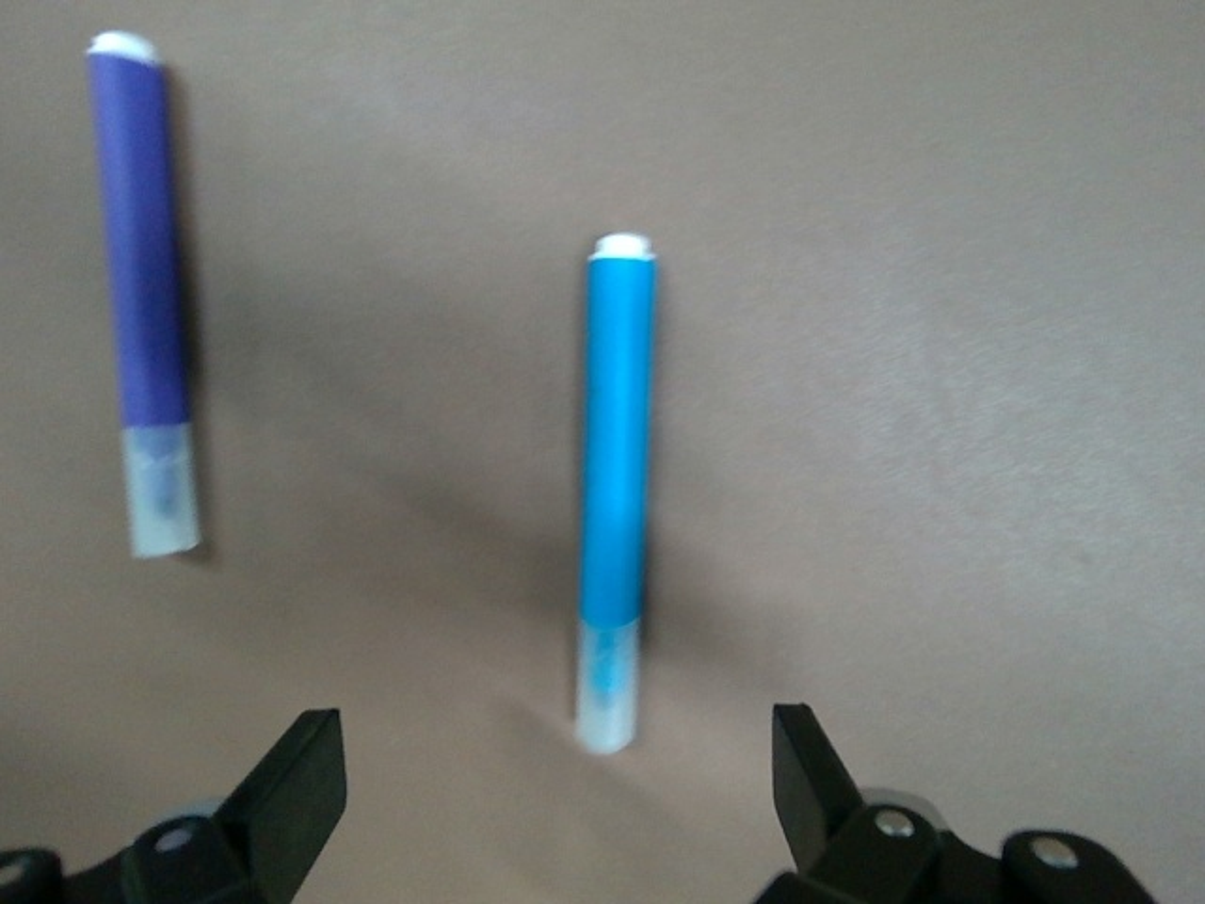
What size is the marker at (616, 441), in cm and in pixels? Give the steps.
Physical span ≈ 13.3 cm
Edge pixels: (608, 754), (623, 233)
Apparent span = √((623 − 608)² + (754 − 233)²) = 521 px
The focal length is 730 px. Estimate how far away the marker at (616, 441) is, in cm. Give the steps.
Distance from the camera = focal length × physical span ÷ apparent span = 730 × 13.3 ÷ 521 = 18.6 cm
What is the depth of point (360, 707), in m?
0.209
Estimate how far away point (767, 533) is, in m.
0.192
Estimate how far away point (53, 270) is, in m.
0.198
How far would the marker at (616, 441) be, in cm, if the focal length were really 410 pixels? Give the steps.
Distance from the camera = focal length × physical span ÷ apparent span = 410 × 13.3 ÷ 521 = 10.5 cm
